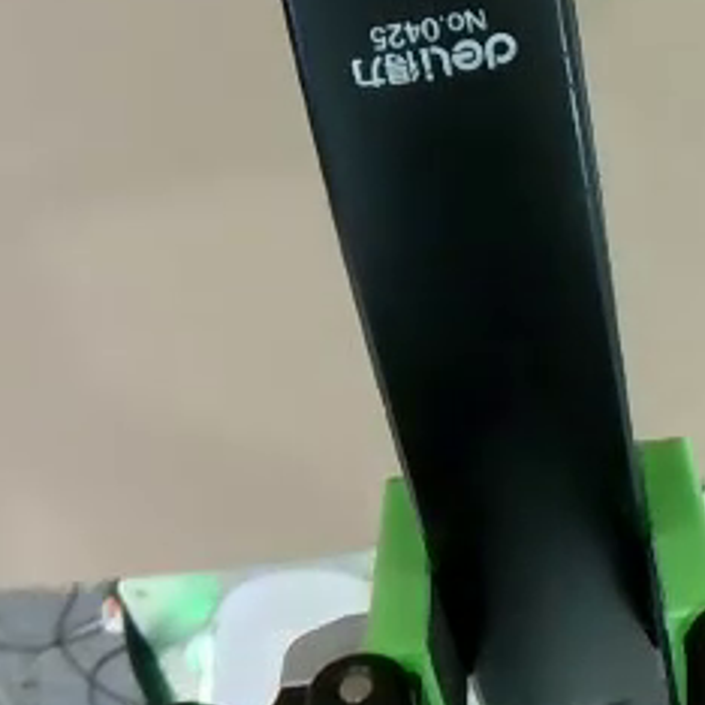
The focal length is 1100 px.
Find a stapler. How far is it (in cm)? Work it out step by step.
Location: (447, 260)
Edge pixels: (354, 297), (608, 259)
Size in the image = sqrt((608 - 354)^2 + (297 - 259)^2) = 257 px
Real size: about 2.6 cm
Depth = focal length * real size / size in the image = 1100 * 2.6 / 257 = 11.1 cm
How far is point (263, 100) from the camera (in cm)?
38.0
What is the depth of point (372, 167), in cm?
10.6
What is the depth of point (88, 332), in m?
0.42
